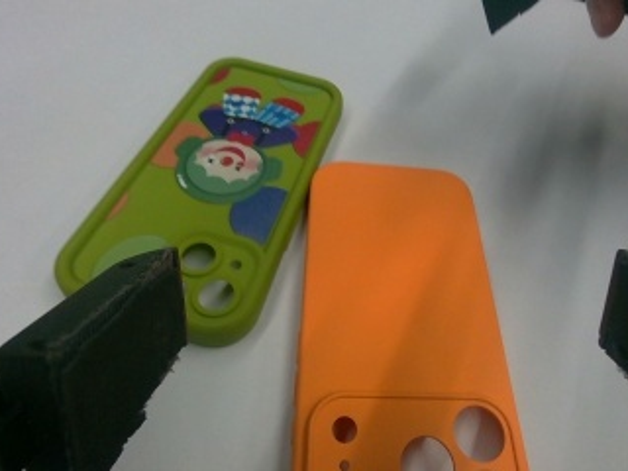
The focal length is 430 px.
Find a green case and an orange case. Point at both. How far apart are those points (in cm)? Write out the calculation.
Green case: at (209, 197), depth ≈ 17.9 cm
Orange case: at (401, 295), depth ≈ 16.4 cm
Offset across the image ≈ 8.8 cm
Depth offset = 17.9 - 16.4 = 1.5 cm
Straight-line distance = √(offset across the image² + depth offset²) = √(8.8² + 1.5²) = 8.9 cm
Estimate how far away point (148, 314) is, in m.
0.071
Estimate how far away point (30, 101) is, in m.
0.214
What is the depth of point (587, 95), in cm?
27.6
